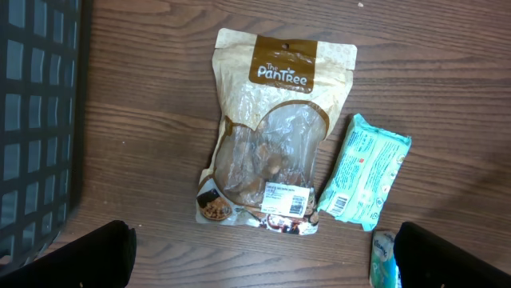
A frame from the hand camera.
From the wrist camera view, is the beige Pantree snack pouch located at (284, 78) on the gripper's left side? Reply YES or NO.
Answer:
NO
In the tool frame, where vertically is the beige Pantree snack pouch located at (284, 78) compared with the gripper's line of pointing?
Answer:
Up: 0.013 metres
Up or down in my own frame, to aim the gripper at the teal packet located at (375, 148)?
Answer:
Down
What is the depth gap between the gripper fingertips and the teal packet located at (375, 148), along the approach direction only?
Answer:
About 0.190 metres
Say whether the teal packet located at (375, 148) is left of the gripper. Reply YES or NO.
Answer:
NO
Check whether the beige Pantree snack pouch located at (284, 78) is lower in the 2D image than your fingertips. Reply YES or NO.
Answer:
NO
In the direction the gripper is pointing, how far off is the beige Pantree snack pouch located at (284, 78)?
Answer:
About 0.212 metres
